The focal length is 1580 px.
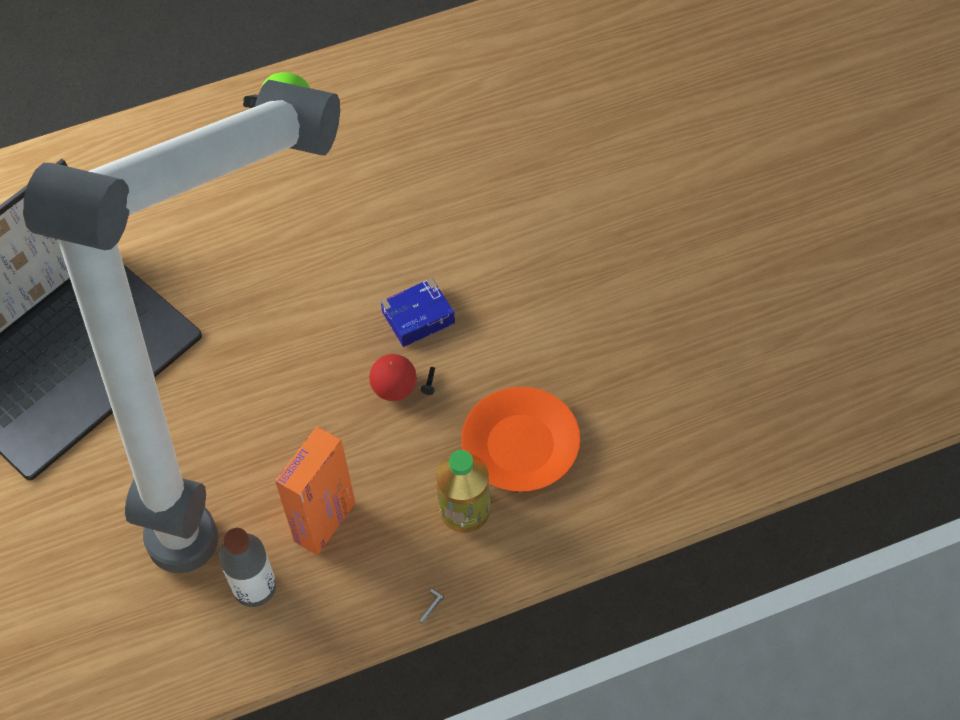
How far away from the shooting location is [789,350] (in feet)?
7.284

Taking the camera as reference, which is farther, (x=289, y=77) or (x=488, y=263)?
(x=488, y=263)

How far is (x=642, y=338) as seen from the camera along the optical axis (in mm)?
2238

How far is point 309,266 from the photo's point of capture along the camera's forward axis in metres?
2.319

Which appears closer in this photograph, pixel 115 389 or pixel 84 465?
pixel 115 389

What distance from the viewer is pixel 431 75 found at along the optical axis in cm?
250.2

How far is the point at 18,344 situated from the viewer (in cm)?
224.9

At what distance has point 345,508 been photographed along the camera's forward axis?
2091 mm

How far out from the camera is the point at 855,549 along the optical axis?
273.1 centimetres

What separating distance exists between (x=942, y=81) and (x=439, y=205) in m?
0.816

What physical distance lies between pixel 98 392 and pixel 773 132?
3.554ft

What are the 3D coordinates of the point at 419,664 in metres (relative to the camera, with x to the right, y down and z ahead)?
(-0.102, 0.511, 2.646)

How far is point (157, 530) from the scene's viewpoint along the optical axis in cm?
198.9

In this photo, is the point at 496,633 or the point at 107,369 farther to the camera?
the point at 496,633

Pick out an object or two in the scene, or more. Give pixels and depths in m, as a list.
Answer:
- box (417,312): 2.235 m

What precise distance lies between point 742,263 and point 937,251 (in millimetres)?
285

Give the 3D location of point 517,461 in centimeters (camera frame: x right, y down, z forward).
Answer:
(5.1, 13.8, 213.7)

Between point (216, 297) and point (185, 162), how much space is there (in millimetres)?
682
